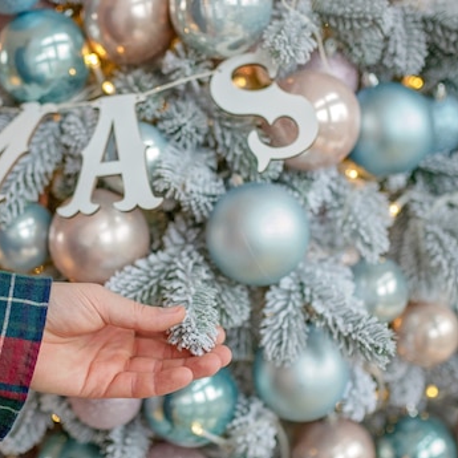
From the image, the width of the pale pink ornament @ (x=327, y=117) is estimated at 7.5 centimeters.
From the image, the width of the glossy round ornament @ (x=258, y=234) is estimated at 8.0 centimeters.
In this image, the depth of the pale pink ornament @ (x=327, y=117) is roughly 86.3 centimeters.
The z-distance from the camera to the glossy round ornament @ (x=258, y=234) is 84.1 centimeters.
